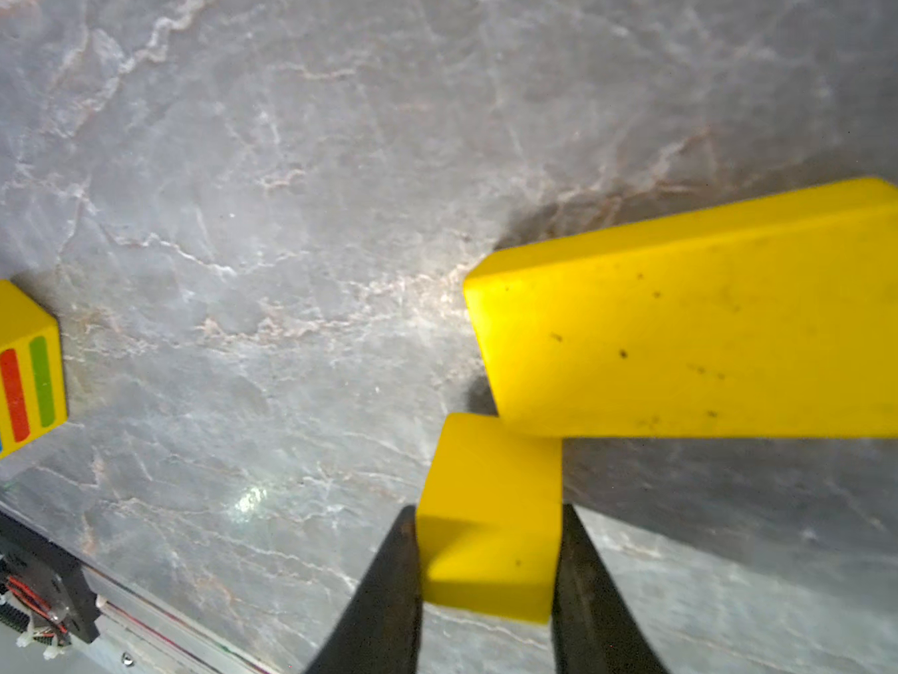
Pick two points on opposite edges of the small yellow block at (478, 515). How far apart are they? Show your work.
True span: about 2.5 cm
Edges: (417, 508), (559, 526)
Span in the image = sqrt((559 - 417)^2 + (526 - 508)^2) = 143 px
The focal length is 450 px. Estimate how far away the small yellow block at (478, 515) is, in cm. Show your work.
Depth = focal length * true span / span in the image = 450 * 2.5 / 143 = 7.9 cm
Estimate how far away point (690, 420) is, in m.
0.07
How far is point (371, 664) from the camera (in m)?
0.06
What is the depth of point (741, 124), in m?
0.07
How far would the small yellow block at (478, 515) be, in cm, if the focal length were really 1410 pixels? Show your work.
Depth = focal length * true span / span in the image = 1410 * 2.5 / 143 = 24.7 cm
